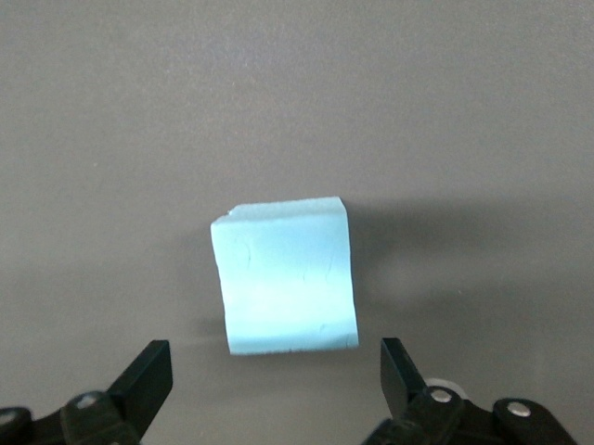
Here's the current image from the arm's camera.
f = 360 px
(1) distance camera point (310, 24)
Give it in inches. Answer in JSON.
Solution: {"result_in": 7.4}
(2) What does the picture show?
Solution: A light blue block sits on a plain grey surface, with the black fingers of a gripper at the bottom edge.
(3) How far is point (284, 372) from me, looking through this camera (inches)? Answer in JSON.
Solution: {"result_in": 9.0}
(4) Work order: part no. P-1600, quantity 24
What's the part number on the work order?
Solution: The part number is P-1600.
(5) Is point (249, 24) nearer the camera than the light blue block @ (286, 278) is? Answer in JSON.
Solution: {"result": false}
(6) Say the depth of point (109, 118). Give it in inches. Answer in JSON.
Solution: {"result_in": 8.0}
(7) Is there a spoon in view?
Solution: No, there's no spoon.
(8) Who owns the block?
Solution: Can't tell from the photo.
